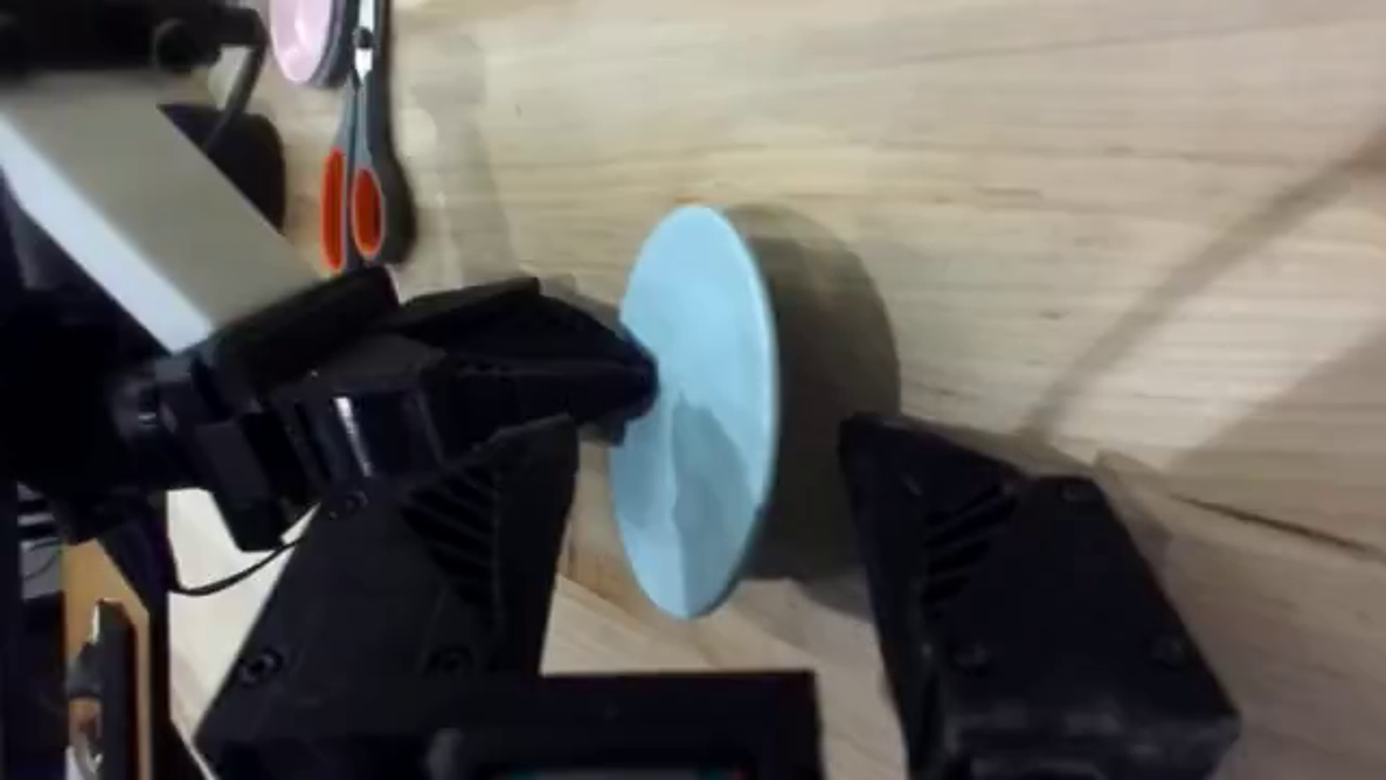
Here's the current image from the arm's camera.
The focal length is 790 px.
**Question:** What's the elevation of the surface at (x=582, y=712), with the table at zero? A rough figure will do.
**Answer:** about 0.13 m

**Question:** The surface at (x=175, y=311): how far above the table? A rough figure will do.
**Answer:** about 0.12 m

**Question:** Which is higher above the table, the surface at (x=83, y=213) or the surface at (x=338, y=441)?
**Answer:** the surface at (x=83, y=213)

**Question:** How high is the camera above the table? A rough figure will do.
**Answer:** about 0.18 m

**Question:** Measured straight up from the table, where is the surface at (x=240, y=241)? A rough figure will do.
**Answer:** about 0.10 m

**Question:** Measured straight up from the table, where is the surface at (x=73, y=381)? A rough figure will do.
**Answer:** about 0.14 m

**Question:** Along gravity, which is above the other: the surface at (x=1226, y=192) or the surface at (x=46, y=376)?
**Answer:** the surface at (x=46, y=376)

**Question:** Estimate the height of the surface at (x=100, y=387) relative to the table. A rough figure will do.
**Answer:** about 0.13 m

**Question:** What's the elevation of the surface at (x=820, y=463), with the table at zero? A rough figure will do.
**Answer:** about 0.00 m

